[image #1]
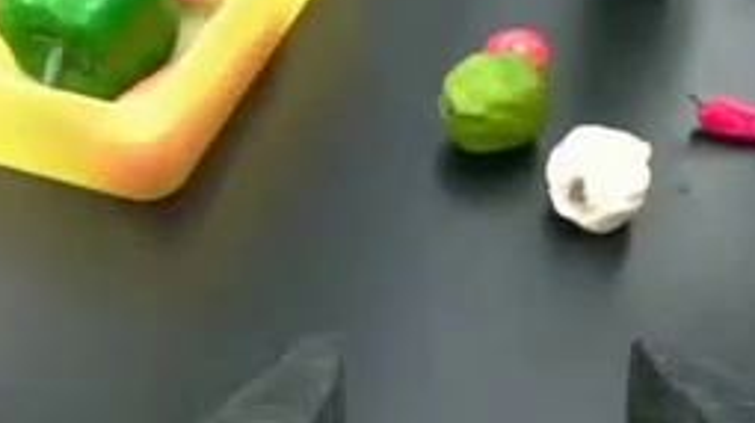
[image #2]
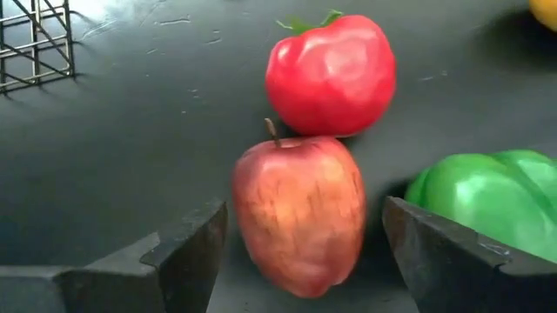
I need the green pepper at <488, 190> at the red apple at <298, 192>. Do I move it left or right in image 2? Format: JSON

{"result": "left"}

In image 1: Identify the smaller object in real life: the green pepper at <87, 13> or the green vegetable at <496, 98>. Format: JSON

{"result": "green vegetable"}

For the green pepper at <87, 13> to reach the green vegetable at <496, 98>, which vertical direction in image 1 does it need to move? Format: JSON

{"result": "down"}

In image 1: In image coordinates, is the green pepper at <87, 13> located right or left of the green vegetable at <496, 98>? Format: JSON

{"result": "left"}

